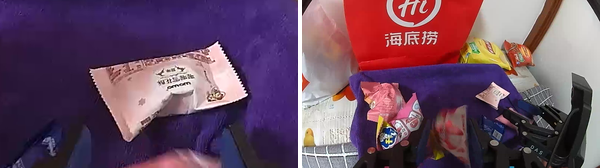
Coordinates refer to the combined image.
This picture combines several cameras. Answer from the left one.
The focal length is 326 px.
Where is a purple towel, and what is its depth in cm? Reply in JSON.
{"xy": [70, 18], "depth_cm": 22.1}
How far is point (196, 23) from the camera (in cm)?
20.8
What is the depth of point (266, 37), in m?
0.181
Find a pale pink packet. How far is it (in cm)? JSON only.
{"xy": [169, 87], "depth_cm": 16.1}
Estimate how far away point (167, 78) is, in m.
0.167
